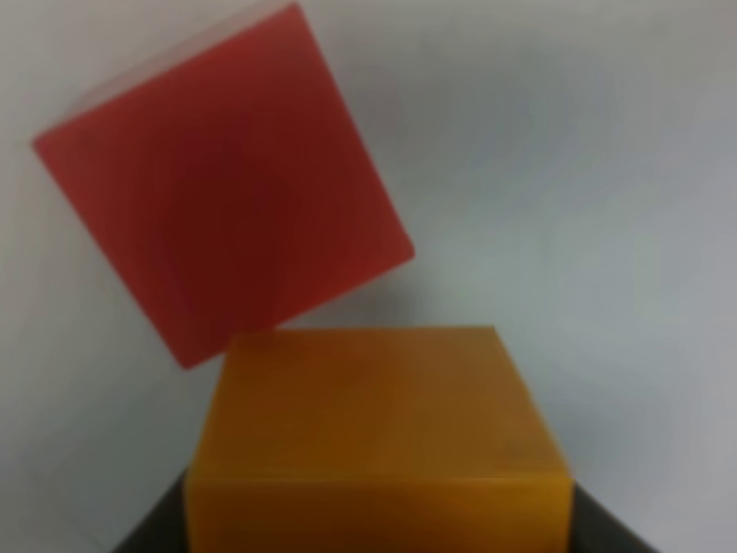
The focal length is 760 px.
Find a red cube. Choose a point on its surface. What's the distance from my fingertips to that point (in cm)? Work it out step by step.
Where the fingertips would meet: pixel (358, 496), depth ≈ 12.0 cm
Red cube: pixel (225, 193), depth ≈ 11.4 cm
Ahead = object depth − fingertip depth = 11.4 − 12.0 = -0.6 cm
Right of the fingertips ≈ -2.0 cm
Down from the fingertips ≈ -4.7 cm
Total distance = √(ahead² + right² + down²) = √((-0.6)² + (-2.0)² + (-4.7)²) = 5.1 cm
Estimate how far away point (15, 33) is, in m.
0.131
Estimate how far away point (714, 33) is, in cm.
15.0
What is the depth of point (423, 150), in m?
0.151
